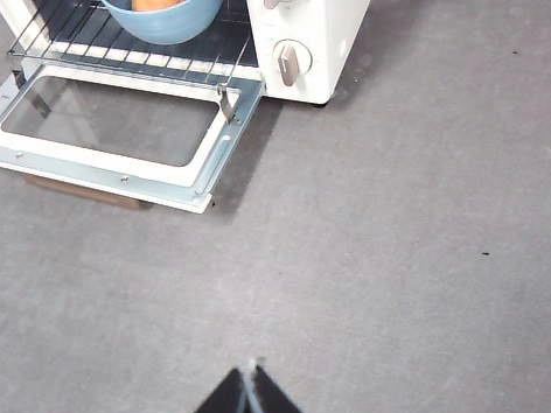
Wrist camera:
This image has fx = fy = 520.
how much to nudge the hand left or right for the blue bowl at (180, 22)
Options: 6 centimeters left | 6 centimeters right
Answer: 6 centimeters left
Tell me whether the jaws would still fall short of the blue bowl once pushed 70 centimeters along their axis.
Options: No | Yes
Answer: No
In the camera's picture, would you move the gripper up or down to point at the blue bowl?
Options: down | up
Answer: up
